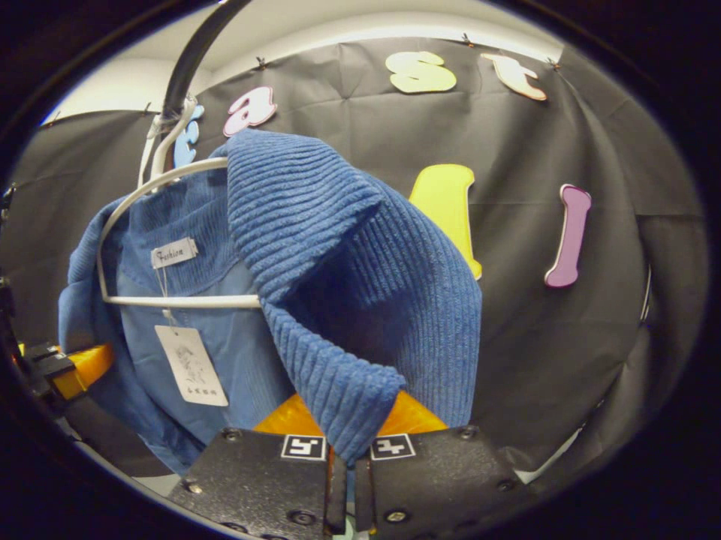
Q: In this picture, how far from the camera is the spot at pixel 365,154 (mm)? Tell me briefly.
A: The depth is 530 millimeters.
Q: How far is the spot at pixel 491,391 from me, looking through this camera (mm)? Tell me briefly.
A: Estimated at 529 millimeters.
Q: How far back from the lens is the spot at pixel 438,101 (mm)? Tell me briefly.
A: The spot at pixel 438,101 sits about 482 millimeters away.
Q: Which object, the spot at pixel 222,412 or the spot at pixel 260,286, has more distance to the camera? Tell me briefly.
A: The more distant is the spot at pixel 222,412.
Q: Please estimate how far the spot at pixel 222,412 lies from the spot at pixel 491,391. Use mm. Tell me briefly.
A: Around 664 millimeters, point to point.
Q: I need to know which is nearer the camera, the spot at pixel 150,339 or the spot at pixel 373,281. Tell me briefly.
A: The spot at pixel 373,281, I think.
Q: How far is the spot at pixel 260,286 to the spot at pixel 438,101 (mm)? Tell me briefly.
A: Roughly 713 millimeters.
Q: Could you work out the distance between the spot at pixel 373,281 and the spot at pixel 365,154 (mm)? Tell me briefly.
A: My estimate is 539 millimeters.
